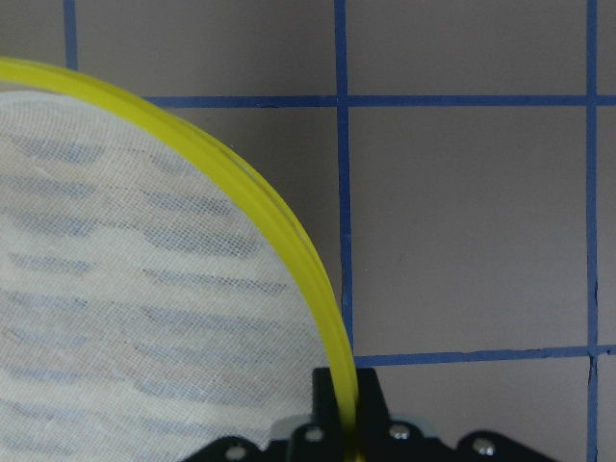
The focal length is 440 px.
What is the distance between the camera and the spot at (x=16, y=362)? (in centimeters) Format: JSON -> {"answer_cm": 16.8}
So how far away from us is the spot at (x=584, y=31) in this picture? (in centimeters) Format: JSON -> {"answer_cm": 41.0}
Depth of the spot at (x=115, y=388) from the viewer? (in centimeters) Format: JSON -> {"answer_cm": 17.0}
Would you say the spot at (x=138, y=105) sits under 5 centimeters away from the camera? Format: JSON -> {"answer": false}
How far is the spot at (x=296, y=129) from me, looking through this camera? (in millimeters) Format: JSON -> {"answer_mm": 399}
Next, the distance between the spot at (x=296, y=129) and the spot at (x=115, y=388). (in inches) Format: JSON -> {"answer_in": 11.1}
